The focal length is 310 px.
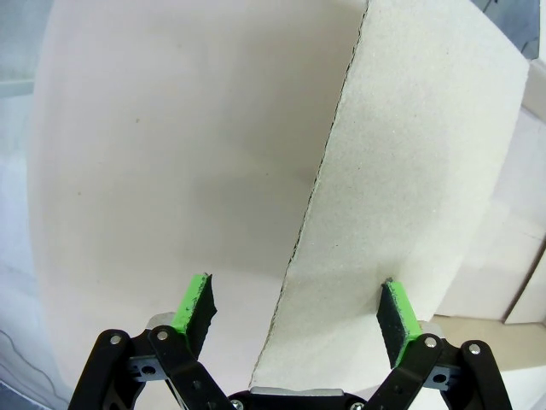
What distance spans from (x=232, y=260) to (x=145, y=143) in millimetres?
132

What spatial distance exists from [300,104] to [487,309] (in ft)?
1.091

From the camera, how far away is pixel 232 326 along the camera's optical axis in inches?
12.41

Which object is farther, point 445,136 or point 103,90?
point 103,90

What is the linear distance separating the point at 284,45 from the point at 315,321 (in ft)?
0.646

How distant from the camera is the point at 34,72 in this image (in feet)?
0.712

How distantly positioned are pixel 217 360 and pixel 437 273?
0.282 metres

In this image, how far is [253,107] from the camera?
236 millimetres

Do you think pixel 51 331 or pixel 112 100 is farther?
pixel 51 331

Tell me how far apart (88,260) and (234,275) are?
0.162 metres

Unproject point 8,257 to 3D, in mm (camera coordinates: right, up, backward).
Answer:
(-344, -62, -294)

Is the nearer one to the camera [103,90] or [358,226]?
[358,226]

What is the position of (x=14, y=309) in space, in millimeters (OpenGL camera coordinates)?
(-388, -150, -329)

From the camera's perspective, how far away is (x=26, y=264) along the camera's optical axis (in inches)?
11.71

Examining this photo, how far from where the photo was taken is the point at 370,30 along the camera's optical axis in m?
0.099

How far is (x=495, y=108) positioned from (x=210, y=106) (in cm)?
20.1

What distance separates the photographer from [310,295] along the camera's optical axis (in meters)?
0.137

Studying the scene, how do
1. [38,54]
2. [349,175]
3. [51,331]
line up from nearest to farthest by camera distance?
[349,175], [38,54], [51,331]

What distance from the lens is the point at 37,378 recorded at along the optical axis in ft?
1.294

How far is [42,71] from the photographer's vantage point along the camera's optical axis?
21.7 cm

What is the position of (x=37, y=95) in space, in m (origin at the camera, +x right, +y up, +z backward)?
(-0.231, 0.112, -0.225)

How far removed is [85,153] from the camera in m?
0.248

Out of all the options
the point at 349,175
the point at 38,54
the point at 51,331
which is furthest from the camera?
the point at 51,331
